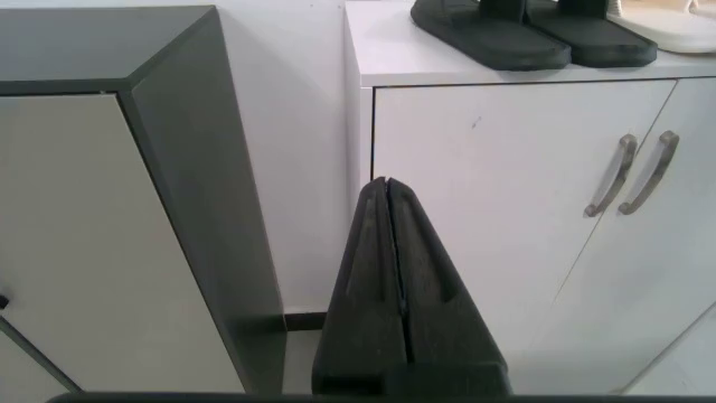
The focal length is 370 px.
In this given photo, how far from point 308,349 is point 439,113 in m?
0.724

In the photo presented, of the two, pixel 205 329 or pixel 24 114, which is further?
pixel 205 329

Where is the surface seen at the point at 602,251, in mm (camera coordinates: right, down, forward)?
(281, 50, 417)

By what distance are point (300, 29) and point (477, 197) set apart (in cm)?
31.7

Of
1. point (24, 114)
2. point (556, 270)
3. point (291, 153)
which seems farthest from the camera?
point (291, 153)

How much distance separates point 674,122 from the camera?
1.039 feet

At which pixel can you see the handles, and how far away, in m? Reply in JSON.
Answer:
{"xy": [623, 175], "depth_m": 0.341}

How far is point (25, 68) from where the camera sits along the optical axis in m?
0.285

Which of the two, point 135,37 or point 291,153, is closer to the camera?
point 135,37

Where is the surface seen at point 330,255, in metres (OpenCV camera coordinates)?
(-0.055, 0.099, 0.752)

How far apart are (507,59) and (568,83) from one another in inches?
2.17

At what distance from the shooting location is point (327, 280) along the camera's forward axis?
803 mm

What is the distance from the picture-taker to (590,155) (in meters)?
0.333

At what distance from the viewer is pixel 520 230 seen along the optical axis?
0.385 metres

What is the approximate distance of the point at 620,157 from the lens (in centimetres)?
33.7

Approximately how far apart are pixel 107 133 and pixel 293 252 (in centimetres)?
48.5

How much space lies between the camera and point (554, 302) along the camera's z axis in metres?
0.479

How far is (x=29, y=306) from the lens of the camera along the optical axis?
419 mm
